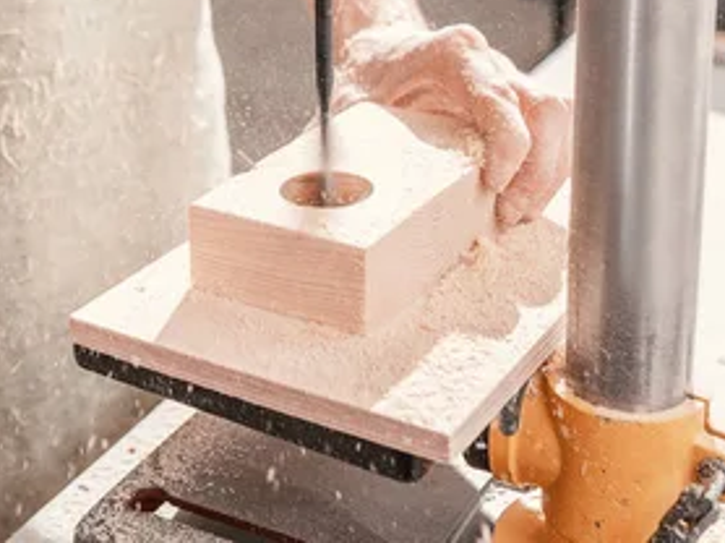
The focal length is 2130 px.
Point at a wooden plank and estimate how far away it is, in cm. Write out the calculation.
Pixel: (358, 372)
Endpoints: (82, 345), (556, 340)
Span in pixels = √((556 − 82)² + (345 − 340)²) = 474 px
Actual span ≈ 23.1 cm
Depth = focal length × actual span ÷ span in pixels = 2130 × 23.1 ÷ 474 = 103.8 cm
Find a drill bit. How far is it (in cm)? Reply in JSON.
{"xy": [324, 74], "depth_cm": 107.7}
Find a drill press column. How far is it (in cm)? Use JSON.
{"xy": [645, 24], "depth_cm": 94.4}
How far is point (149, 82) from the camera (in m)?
1.387
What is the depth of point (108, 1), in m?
1.343
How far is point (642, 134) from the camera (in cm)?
95.8
